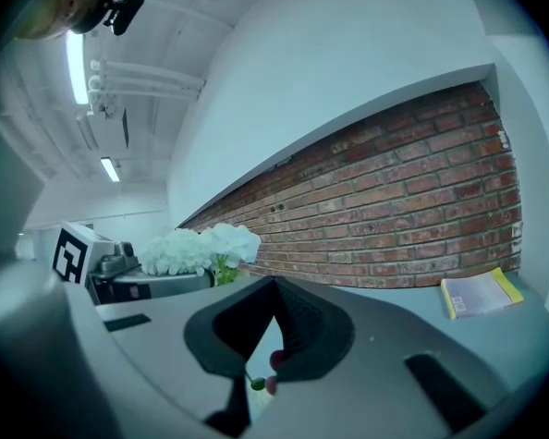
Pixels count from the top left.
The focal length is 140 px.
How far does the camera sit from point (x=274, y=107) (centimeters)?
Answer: Its depth is about 53.0 centimeters.
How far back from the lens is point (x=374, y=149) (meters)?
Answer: Somewhere near 0.414 meters.
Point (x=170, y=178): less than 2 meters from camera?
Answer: No.
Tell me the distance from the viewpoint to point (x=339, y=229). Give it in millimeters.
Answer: I'd say 573 millimeters.
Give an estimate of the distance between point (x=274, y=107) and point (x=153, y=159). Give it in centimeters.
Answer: That's roughly 373.1 centimeters.
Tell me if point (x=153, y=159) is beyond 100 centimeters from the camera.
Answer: Yes.
